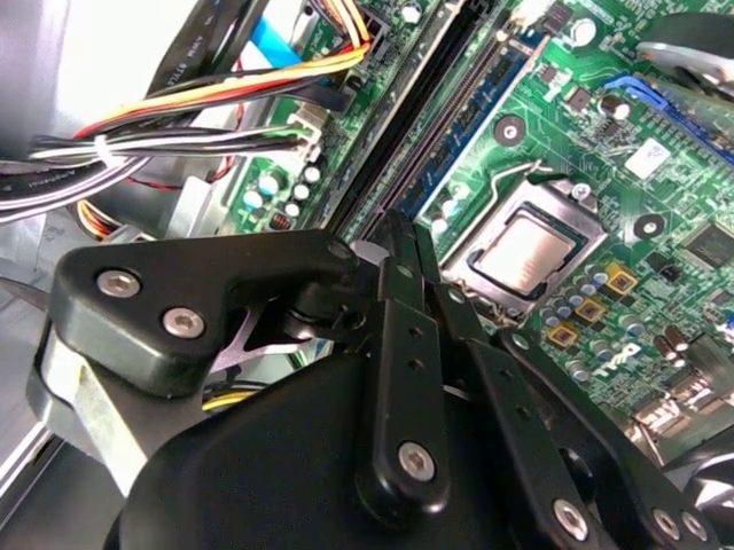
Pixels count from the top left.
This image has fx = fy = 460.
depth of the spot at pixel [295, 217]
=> Somewhere near 0.189 m.
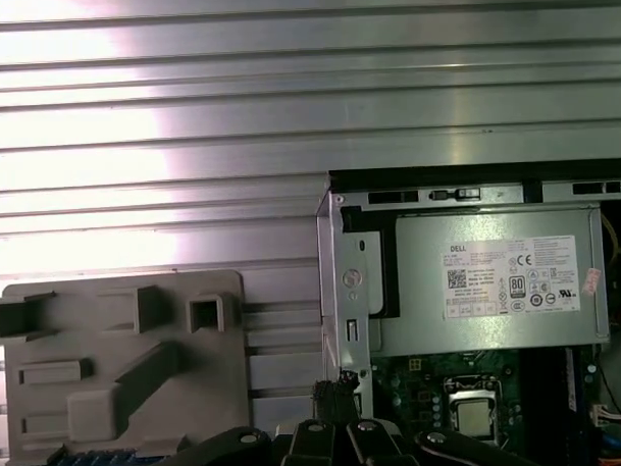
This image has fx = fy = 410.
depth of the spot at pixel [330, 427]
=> Somewhere near 0.109 m.
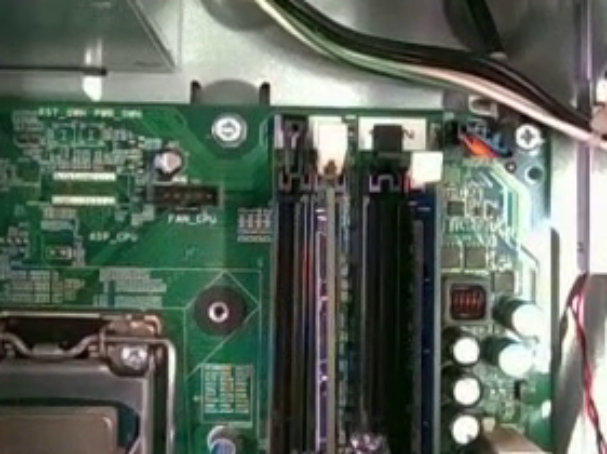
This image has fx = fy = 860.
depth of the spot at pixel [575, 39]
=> Somewhere near 0.220 m.
